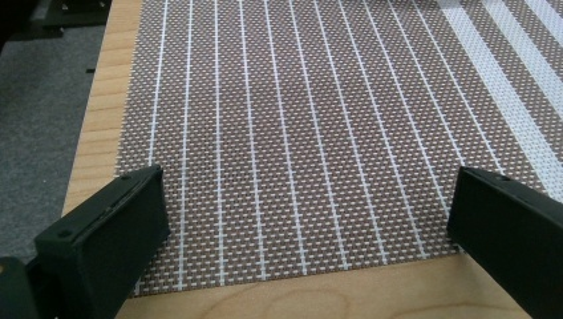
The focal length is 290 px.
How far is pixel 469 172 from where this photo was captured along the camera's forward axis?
0.08 metres

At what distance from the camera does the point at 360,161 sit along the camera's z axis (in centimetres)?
10.8

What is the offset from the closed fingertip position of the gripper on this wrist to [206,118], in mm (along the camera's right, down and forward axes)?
(-40, -24, 3)

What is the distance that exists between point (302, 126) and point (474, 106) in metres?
0.07

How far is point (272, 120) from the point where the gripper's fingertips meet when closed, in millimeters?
27

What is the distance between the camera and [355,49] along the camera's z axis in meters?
0.13

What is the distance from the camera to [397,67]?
0.13m

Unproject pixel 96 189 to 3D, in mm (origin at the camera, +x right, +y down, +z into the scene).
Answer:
(-67, 11, 103)

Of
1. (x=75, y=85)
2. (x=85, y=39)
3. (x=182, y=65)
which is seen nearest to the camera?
(x=182, y=65)

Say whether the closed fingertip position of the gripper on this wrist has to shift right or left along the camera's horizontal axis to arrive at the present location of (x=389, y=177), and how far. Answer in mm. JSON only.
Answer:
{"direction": "right", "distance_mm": 30}

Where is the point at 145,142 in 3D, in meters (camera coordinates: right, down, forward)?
(-0.053, -0.007, 0.112)

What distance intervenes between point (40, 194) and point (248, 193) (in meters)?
0.96

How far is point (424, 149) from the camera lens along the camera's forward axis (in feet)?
0.36

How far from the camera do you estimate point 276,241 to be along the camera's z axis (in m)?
0.09

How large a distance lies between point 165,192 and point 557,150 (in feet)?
0.48

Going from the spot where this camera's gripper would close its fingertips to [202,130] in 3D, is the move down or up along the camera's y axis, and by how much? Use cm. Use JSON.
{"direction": "up", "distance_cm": 1.9}

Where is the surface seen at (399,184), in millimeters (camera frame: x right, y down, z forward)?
(42, 9, 103)

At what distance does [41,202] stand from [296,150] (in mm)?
952

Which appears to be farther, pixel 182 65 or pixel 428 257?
pixel 182 65

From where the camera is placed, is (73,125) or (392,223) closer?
(392,223)

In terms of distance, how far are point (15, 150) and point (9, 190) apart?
0.431 feet

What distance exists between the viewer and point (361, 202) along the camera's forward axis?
0.10m

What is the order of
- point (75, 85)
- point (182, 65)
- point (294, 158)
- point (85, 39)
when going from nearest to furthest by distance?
point (294, 158) < point (182, 65) < point (75, 85) < point (85, 39)

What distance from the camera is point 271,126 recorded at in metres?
0.12

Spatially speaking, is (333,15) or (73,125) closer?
(333,15)

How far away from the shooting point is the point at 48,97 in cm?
94.5

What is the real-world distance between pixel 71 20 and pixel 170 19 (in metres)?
1.29
